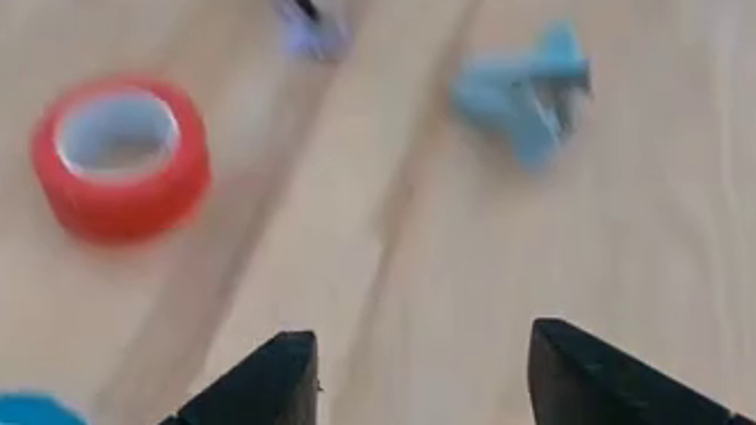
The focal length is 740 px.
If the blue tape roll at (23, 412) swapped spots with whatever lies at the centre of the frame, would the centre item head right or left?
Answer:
Left.
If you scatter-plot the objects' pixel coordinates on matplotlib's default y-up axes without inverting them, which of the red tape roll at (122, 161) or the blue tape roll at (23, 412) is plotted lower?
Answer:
The red tape roll.
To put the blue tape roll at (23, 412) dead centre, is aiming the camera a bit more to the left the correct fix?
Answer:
Yes.
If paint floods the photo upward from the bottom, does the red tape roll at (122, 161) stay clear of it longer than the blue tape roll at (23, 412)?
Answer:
Yes.
